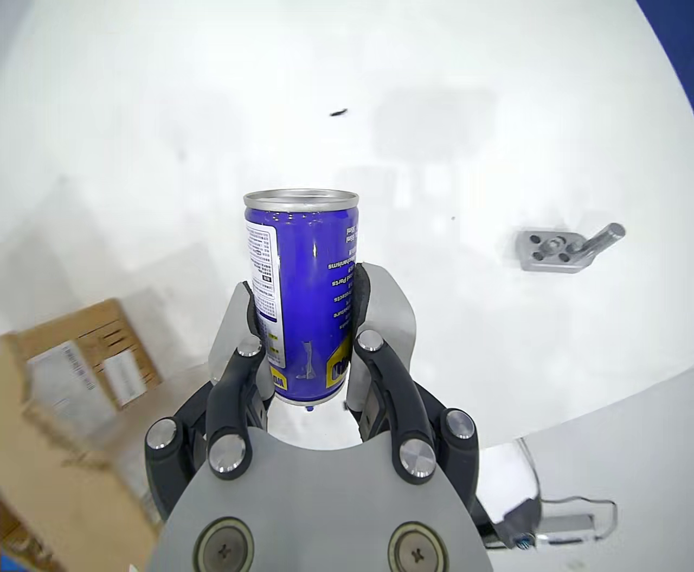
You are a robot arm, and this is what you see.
1. Could you check which is nearer to the camera, the spot at (566,330) or the spot at (57,124)?
the spot at (566,330)
2. How far is the spot at (475,297) from me, looking through this camera?
about 7.5 inches
3. For the spot at (143,372) and the spot at (241,418), which is farther from the camera?
the spot at (143,372)
4. The spot at (591,317) and the spot at (332,418): which is further from the camera?
the spot at (332,418)
5. I'd like to know the distance between the spot at (241,418) and the spot at (591,317).
about 9.3 inches
6. I'd like to know the distance between the spot at (143,372) and the spot at (332,418).
about 8.4 inches
7. Quick check: how far is the spot at (475,297) from the spot at (566,330)?
about 2.8 inches
